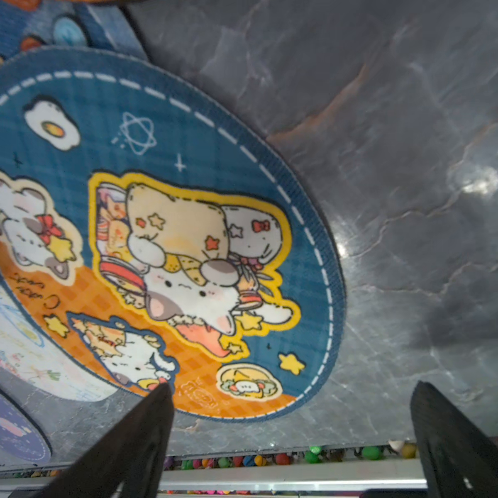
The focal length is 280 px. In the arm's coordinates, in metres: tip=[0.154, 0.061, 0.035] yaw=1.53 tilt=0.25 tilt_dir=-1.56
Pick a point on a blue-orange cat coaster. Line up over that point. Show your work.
Blue-orange cat coaster: at (150, 230)
Where the gripper would land: (306, 343)
Gap right in the picture ≈ -0.064 m
Gap up in the picture ≈ 0.043 m
Picture right, in the arm's axes = (cos(yaw), sin(yaw)) = (cos(1.53), sin(1.53)) = (0.041, 0.999)
Picture up, in the arm's axes = (-sin(yaw), cos(yaw)) = (-0.999, 0.041)
Move = gap right × picture right + gap up × picture up = -0.064 × (0.041, 0.999) + 0.043 × (-0.999, 0.041) = (-0.046, -0.062) m
Target = tip + move = (0.154, 0.061) + (-0.046, -0.062) = (0.108, -0.001) m
Length of the move = √((-0.046)² + (-0.062)²) = 0.077 m
Already lined up (within 0.02 m)? 0.077 ≥ 0.02, so no
